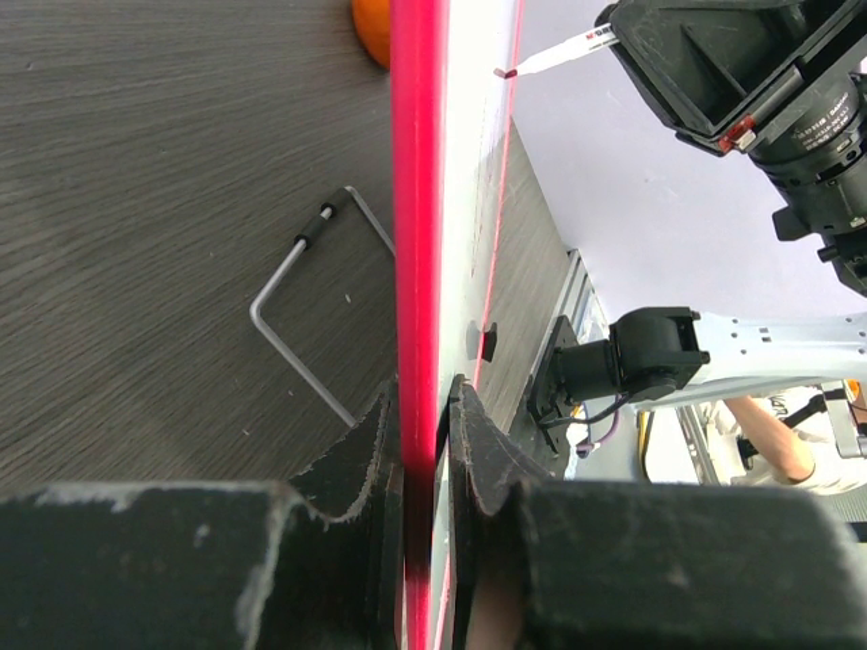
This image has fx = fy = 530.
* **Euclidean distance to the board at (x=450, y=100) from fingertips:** 10 centimeters
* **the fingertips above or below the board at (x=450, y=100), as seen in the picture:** below
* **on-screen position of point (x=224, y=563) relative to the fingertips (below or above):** below
